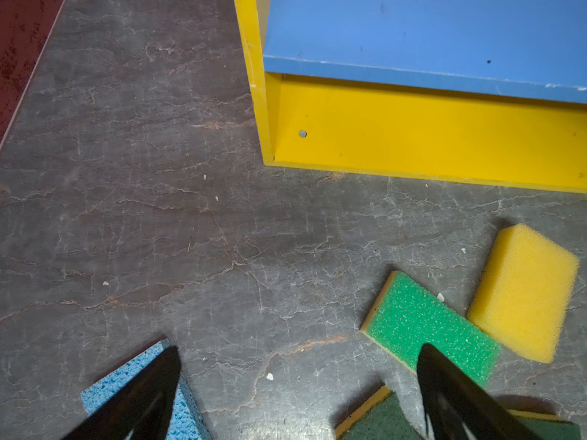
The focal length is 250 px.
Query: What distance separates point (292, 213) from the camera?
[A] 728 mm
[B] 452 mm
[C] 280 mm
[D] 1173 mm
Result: C
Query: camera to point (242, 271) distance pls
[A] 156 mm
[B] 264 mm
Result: B
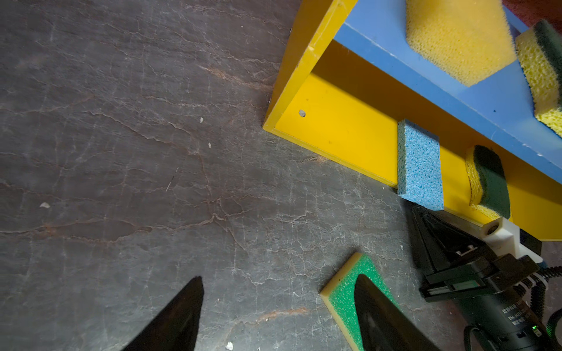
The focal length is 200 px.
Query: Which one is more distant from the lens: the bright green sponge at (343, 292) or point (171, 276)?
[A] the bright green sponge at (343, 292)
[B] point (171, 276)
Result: A
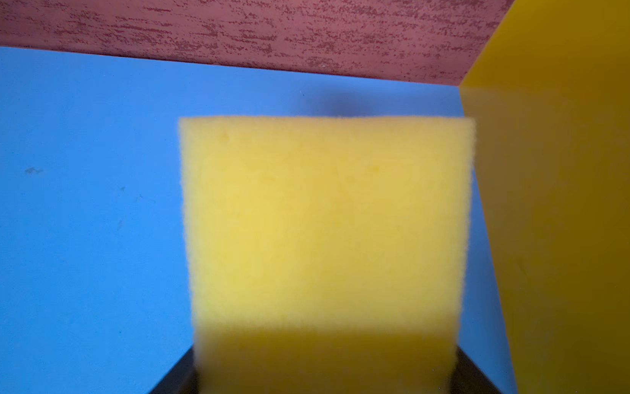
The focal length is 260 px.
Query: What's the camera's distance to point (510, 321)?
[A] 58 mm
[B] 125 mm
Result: B
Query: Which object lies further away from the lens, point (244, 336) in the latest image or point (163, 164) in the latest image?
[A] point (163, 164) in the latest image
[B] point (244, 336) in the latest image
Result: A
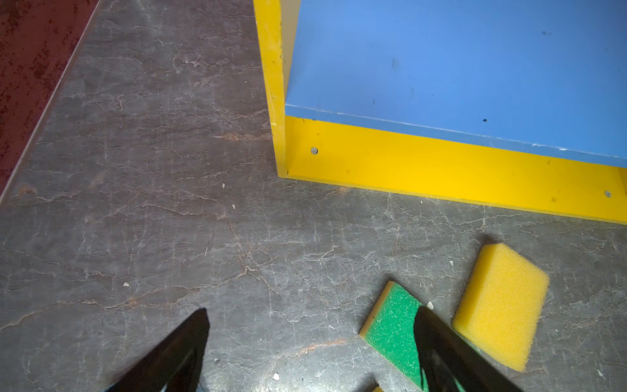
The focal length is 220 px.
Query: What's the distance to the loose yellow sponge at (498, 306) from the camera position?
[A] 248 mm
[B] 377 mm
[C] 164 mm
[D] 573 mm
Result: A
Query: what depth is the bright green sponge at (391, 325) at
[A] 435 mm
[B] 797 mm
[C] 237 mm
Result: C
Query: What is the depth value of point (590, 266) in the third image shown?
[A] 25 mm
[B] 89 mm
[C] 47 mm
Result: B
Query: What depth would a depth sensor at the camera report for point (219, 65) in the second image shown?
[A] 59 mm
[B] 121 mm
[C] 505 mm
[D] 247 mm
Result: D
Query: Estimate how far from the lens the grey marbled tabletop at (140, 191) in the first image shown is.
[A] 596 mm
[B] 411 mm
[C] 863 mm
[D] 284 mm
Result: D
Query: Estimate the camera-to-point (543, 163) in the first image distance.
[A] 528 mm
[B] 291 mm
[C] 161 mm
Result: B
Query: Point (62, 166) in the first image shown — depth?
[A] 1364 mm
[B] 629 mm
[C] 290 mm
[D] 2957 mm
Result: C
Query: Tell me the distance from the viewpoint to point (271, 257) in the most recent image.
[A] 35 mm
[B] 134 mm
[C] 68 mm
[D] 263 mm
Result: D
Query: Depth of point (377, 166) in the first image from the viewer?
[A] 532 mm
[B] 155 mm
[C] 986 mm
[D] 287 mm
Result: D
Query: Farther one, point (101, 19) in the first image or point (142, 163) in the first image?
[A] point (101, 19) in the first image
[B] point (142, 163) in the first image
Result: A
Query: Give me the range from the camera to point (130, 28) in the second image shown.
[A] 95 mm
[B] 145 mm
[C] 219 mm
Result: C
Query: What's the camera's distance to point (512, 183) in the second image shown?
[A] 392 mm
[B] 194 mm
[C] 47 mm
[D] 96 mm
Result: A
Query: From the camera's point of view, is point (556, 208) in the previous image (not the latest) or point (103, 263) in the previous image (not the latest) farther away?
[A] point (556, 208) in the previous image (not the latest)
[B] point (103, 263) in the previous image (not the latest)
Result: B
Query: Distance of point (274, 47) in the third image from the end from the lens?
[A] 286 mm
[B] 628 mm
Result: A
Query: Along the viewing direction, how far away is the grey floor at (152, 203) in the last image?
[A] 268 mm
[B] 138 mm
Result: A
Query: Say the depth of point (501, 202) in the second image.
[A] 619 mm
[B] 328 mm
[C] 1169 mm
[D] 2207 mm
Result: B
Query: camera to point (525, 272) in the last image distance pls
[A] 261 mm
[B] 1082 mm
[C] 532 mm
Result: A
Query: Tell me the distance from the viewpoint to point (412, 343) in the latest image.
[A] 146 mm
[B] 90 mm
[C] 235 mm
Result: C
